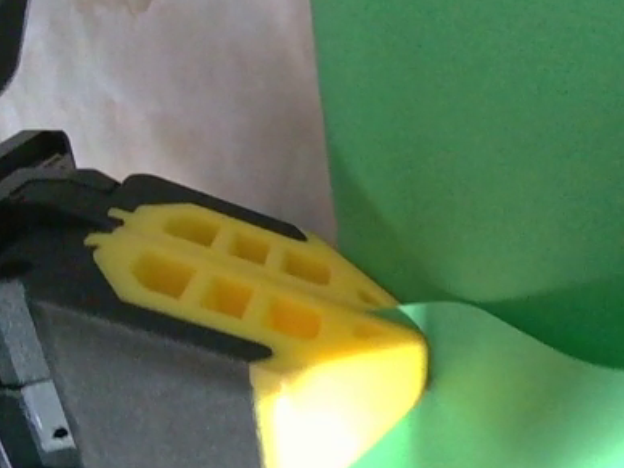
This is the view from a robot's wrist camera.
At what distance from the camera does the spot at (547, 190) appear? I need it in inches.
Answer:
Around 4.0 in
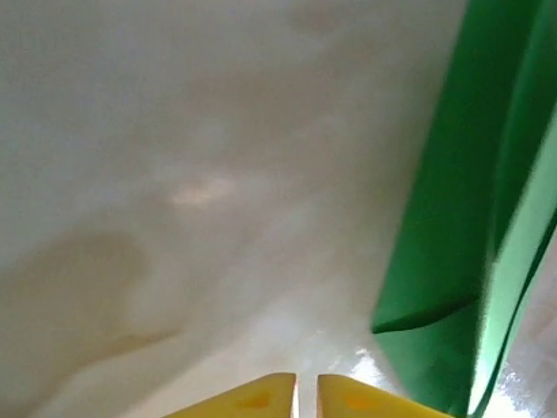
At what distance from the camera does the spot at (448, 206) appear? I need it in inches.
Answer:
Around 5.2 in
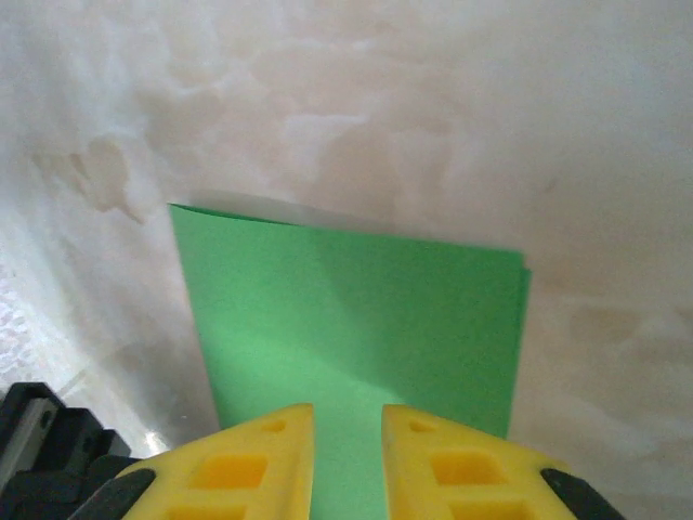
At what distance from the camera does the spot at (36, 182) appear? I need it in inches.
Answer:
Around 7.2 in
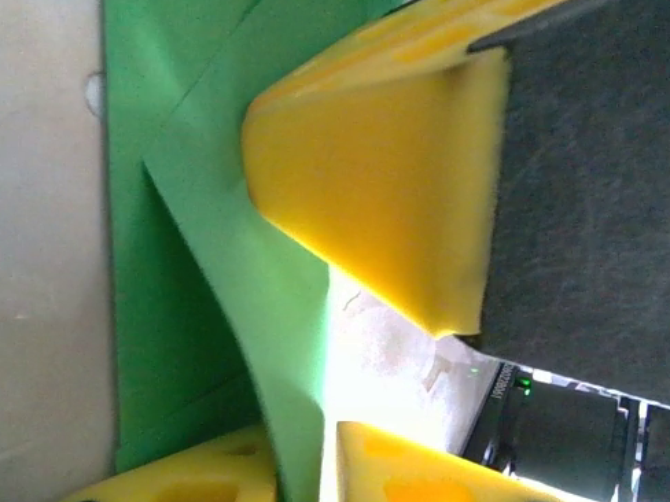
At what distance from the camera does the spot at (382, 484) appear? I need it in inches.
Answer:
Around 2.7 in
